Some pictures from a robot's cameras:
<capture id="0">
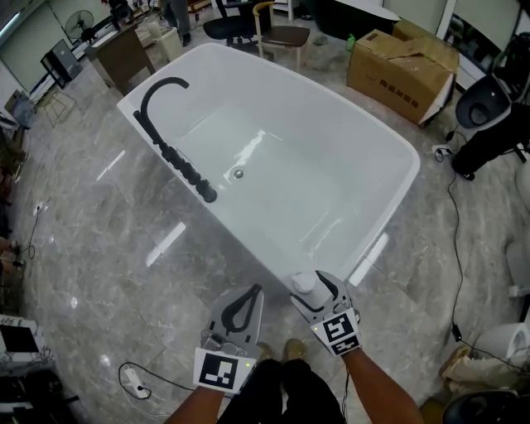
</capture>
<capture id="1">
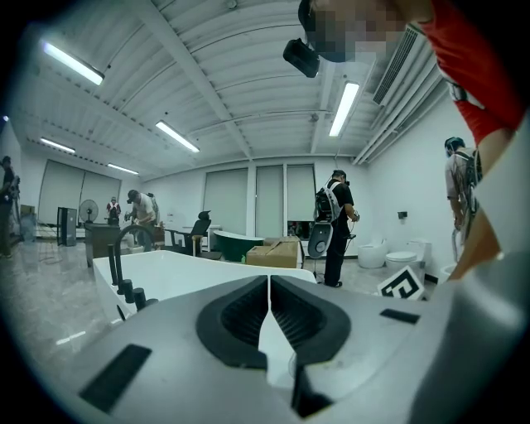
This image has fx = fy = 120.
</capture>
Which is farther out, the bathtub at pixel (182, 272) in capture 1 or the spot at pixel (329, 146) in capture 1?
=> The spot at pixel (329, 146) in capture 1.
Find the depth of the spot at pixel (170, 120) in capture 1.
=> 6.2 ft.
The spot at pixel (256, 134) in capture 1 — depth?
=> 8.6 ft.
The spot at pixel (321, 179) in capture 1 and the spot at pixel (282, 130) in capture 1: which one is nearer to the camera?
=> The spot at pixel (282, 130) in capture 1.
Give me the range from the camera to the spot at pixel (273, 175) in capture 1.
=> 11.3 ft.
